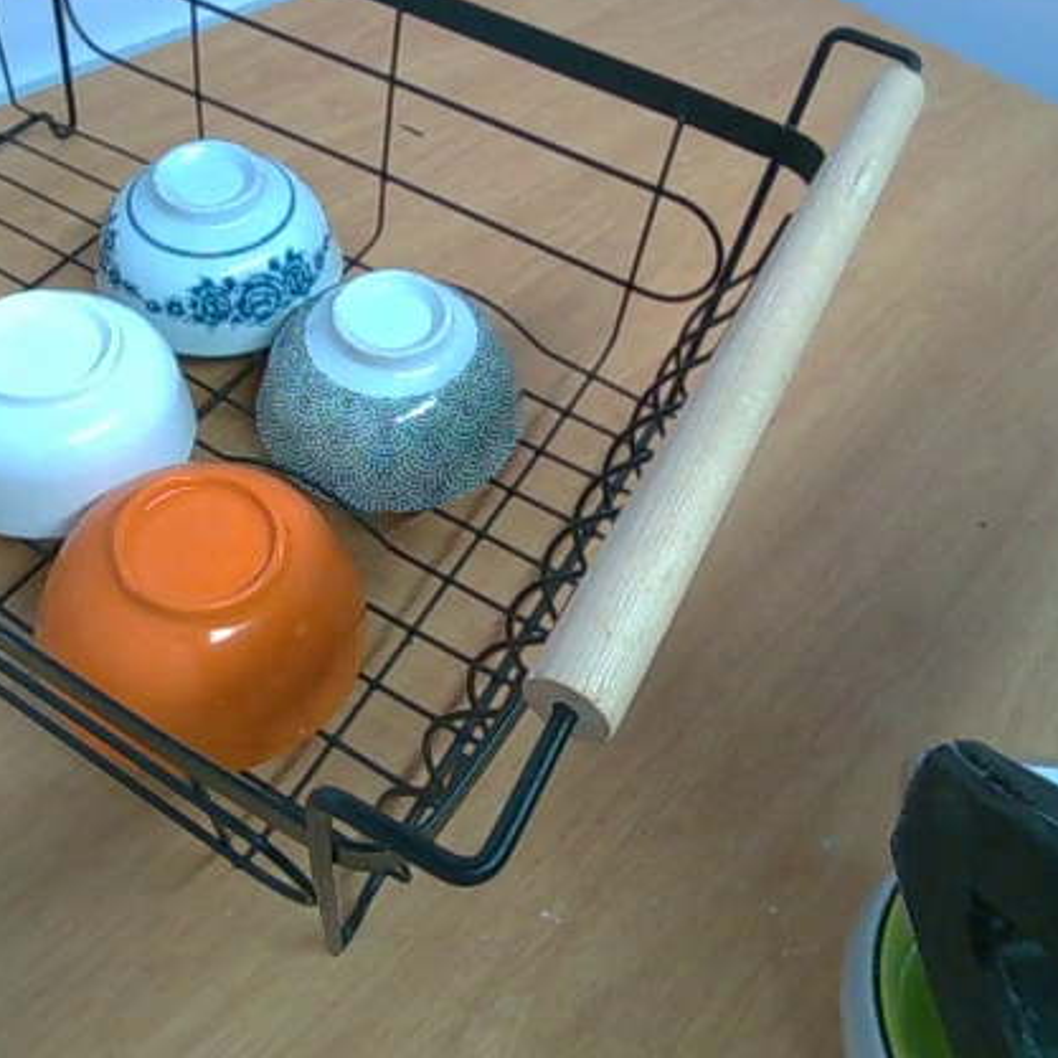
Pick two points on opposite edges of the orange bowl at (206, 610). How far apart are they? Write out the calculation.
True span ≈ 11.3 cm
Opposite edges: (86, 514), (352, 692)
Apparent span = √((352 - 86)² + (692 - 514)²) = 320 px
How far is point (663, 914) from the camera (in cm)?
33.8
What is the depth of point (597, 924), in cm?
33.4
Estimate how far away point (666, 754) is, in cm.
37.4
